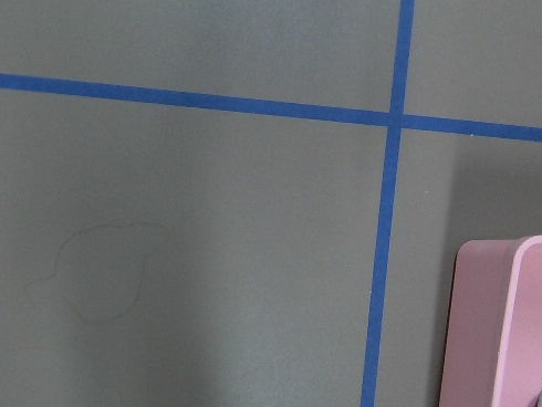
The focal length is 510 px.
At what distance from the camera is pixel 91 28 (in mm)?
361

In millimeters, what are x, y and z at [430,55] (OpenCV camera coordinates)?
(114, -105, 366)

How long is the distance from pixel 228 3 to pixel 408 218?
19.7 cm

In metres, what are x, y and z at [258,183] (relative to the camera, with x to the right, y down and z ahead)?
(-0.009, -0.014, 0.362)

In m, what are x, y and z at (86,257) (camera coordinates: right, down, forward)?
(-0.128, 0.038, 0.359)

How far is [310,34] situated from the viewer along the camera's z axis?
36.4 centimetres

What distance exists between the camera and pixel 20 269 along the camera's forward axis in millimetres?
358

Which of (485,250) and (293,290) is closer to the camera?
(485,250)

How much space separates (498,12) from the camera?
1.204 feet

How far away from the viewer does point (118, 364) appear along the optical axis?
359mm

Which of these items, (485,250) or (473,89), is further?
(473,89)

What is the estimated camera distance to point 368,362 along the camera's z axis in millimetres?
364

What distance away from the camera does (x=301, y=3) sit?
0.36m

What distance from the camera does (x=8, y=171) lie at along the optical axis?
359mm

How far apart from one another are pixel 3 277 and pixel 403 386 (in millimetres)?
293

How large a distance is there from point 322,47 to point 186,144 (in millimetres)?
118

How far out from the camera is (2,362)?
14.09 inches

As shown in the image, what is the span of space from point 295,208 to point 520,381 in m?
0.21

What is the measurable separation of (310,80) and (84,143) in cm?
16.3

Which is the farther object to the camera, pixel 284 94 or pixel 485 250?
pixel 284 94

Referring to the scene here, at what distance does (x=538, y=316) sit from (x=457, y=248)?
0.259ft
